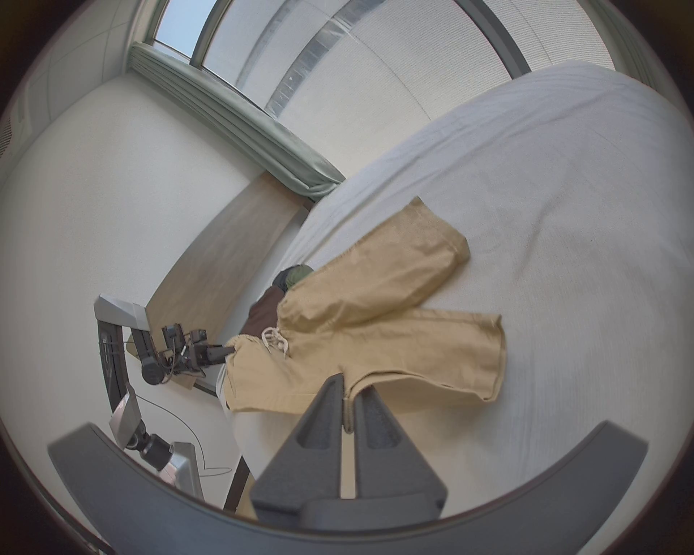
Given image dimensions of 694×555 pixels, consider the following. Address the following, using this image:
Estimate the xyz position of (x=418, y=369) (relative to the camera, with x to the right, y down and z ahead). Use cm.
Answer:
(8.2, 10.4, 19.3)

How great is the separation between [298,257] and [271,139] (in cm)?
90.7

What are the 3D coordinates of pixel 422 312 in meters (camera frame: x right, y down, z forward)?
(0.100, 0.045, 0.235)

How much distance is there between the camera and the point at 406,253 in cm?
30.7

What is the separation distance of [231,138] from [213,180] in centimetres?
35.2

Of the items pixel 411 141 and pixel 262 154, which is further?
pixel 262 154

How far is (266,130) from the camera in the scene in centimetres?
97.9

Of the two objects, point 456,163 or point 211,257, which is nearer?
point 456,163

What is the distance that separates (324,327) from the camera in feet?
1.149

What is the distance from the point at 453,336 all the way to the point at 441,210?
0.790 ft

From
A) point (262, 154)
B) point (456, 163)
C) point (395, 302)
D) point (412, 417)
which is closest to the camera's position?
point (412, 417)

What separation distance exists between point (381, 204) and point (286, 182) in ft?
3.327

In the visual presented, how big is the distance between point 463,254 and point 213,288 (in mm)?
1078

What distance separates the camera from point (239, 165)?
1140 millimetres

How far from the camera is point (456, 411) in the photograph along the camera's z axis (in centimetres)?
13.9

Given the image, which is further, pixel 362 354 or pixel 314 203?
pixel 314 203

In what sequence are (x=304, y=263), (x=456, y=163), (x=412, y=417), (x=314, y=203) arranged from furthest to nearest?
1. (x=314, y=203)
2. (x=304, y=263)
3. (x=456, y=163)
4. (x=412, y=417)

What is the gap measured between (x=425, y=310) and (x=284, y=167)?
1363 millimetres

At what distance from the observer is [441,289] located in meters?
0.231

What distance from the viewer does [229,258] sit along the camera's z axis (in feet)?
3.141

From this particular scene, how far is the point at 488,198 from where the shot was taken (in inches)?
9.61

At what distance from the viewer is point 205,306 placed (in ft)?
2.683

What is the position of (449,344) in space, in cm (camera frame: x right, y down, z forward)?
(11.4, 7.3, 18.5)
